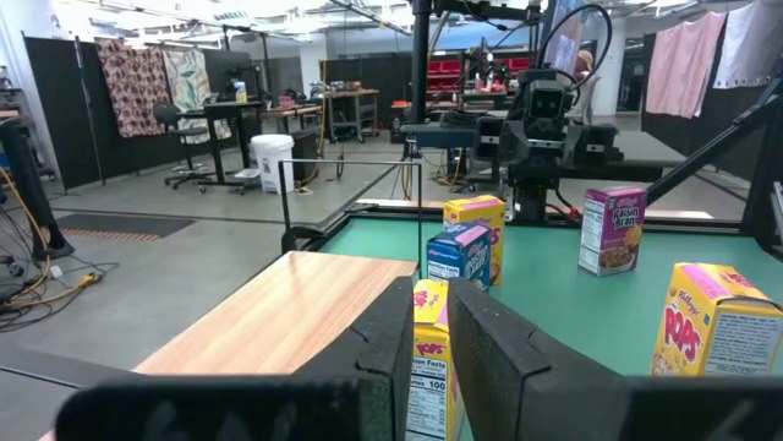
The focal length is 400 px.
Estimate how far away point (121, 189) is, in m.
4.658
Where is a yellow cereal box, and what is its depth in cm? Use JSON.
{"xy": [722, 322], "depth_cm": 27.1}
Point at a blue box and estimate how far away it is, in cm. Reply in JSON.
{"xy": [458, 249], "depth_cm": 38.3}
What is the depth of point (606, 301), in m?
0.504
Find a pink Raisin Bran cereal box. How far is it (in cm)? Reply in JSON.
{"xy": [613, 216], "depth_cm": 54.5}
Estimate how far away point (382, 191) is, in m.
4.045
